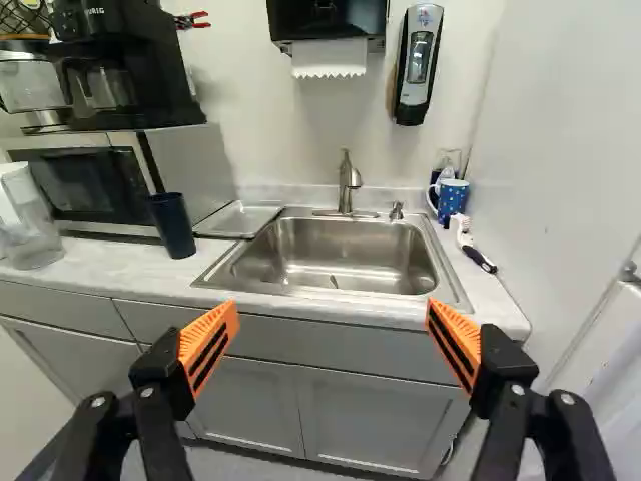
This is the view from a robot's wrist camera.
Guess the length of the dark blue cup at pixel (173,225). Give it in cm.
18.2

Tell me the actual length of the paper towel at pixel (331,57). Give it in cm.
19.9

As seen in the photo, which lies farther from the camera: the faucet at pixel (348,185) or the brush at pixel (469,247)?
faucet

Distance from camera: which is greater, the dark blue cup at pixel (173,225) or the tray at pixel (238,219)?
tray

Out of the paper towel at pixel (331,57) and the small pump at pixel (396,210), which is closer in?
paper towel

